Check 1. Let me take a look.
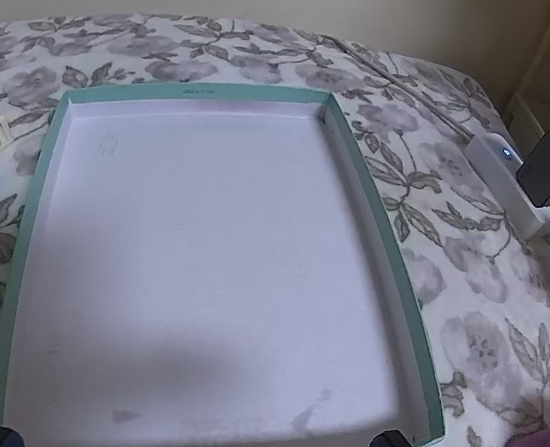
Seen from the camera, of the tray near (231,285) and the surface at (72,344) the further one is the tray near (231,285).
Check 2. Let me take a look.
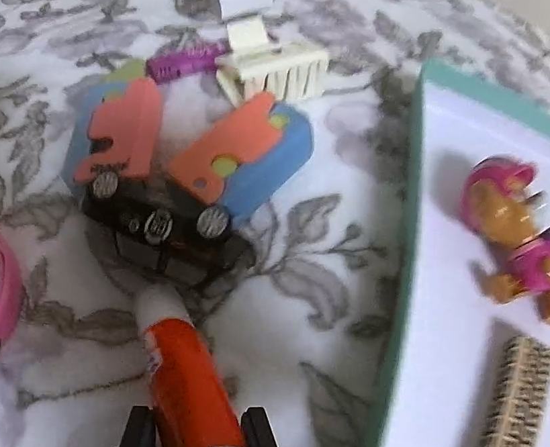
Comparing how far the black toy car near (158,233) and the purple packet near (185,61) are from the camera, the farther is the purple packet.
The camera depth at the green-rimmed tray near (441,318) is 15.9 cm.
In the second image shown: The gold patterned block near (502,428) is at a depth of 12.3 cm.
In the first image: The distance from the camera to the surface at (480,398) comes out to 23.4 cm.
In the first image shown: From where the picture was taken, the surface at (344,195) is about 31.7 cm away.
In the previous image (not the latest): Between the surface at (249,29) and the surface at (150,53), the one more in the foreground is the surface at (150,53).
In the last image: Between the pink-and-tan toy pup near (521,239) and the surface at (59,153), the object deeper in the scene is the surface at (59,153).
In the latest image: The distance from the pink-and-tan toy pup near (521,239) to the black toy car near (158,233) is 14.8 cm.
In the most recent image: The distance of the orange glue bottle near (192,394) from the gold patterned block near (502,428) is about 11.5 cm.
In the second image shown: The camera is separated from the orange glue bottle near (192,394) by 10.0 cm.
